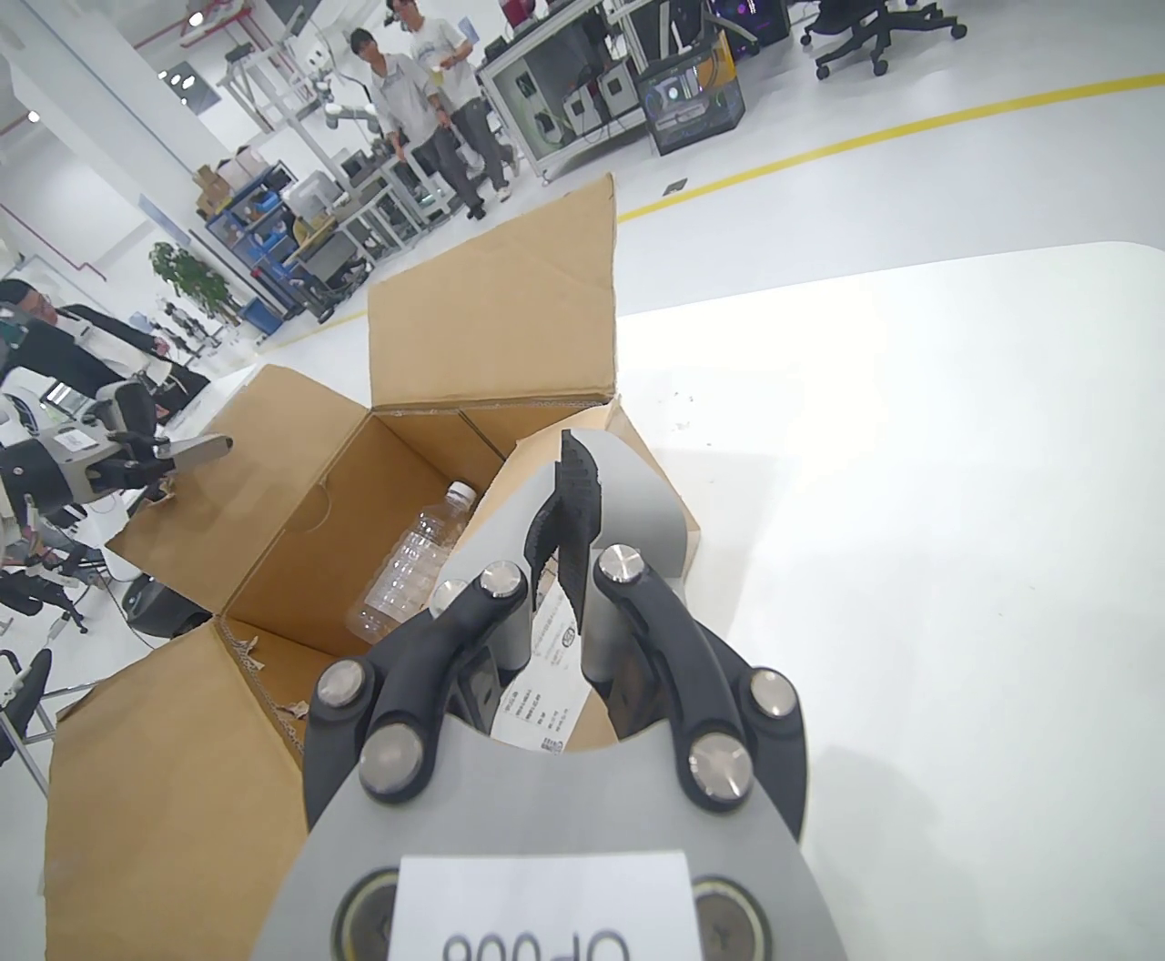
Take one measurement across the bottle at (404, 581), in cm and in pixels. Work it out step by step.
True size ≈ 18.3 cm
Endpoints: (364, 640), (470, 487)
Apparent size = √((470 - 364)² + (640 - 487)²) = 186 px
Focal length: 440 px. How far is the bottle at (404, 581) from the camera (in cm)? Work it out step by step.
Distance = focal length × true size / apparent size = 440 × 18.3 / 186 = 43.3 cm
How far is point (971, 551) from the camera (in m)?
0.242
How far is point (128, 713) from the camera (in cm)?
27.8
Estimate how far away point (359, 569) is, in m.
0.454
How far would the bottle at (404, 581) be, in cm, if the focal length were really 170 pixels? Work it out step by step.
Distance = focal length × true size / apparent size = 170 × 18.3 / 186 = 16.7 cm
